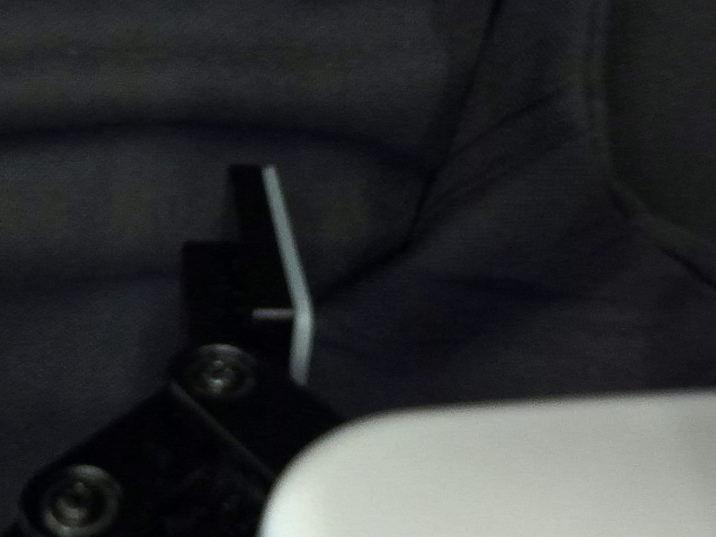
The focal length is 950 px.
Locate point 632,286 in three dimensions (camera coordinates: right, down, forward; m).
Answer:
(0.056, 0.003, 0.218)

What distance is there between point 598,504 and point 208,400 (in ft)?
0.133

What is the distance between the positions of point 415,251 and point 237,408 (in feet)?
0.342

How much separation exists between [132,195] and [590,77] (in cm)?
9.0

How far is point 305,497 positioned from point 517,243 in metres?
0.132

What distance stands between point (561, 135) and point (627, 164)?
0.084 feet

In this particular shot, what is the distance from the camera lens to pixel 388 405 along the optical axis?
0.210 m

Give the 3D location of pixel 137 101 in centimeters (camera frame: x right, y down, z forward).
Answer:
(-4.0, -3.0, 16.7)

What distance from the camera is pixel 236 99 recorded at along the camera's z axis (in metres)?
0.174

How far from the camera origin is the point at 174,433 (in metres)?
0.103

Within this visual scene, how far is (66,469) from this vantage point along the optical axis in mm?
97

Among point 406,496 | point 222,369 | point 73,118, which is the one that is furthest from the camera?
point 73,118

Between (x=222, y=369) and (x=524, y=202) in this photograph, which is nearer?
(x=222, y=369)

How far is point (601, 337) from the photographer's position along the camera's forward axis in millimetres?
218

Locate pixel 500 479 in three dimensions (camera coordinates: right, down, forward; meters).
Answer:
(0.010, 0.016, 0.080)

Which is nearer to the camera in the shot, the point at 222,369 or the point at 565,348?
the point at 222,369

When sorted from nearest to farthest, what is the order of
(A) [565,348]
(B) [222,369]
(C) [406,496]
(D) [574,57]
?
(C) [406,496], (B) [222,369], (D) [574,57], (A) [565,348]

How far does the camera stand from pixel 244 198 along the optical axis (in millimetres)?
133

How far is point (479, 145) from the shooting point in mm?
200

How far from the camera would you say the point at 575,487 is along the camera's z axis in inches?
3.15

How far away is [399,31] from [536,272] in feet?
0.197

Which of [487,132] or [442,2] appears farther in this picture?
[487,132]

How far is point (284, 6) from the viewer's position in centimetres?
17.1
